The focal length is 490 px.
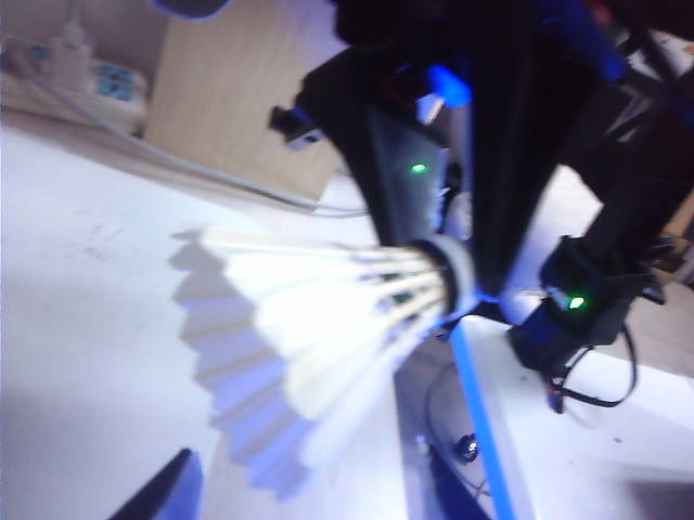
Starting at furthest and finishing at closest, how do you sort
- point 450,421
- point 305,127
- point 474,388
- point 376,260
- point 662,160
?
point 450,421 → point 474,388 → point 662,160 → point 305,127 → point 376,260

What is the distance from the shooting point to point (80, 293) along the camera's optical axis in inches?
11.70

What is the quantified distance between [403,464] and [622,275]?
24.5 cm

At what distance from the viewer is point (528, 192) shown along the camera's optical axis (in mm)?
144

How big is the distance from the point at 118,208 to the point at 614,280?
1.326 ft

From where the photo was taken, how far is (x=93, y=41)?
1.875 feet

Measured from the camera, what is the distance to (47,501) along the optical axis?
0.695 ft

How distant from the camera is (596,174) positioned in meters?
1.068

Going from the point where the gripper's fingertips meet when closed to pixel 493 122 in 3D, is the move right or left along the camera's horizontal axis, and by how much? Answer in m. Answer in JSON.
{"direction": "right", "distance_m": 0.048}

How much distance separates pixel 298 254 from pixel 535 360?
0.449 m

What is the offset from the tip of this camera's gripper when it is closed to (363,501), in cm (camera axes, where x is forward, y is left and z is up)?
(24.8, -1.4, -12.9)

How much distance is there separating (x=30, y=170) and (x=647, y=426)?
600mm

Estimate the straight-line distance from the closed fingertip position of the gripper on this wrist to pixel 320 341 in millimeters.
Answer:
22

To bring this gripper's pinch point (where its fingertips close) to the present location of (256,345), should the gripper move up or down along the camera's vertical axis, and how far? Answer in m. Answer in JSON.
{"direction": "up", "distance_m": 0.022}

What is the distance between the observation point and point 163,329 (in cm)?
30.3

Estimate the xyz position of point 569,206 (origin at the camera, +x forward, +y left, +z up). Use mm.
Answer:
(1001, -432, 111)

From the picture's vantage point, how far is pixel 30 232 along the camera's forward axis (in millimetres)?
314

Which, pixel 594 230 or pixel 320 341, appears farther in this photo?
pixel 594 230

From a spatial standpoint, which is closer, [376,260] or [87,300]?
[376,260]

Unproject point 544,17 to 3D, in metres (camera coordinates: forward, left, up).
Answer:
(0.137, -0.052, 0.068)

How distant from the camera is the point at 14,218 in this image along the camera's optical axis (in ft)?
1.038

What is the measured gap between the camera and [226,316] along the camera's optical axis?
0.099 metres

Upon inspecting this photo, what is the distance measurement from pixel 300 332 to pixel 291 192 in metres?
0.489

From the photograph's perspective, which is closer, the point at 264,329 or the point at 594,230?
the point at 264,329

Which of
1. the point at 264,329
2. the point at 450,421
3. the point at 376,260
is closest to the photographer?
the point at 264,329

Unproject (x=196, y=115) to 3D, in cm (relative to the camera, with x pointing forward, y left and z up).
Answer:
(50.8, 16.4, 15.0)

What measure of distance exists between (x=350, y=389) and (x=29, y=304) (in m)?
0.253
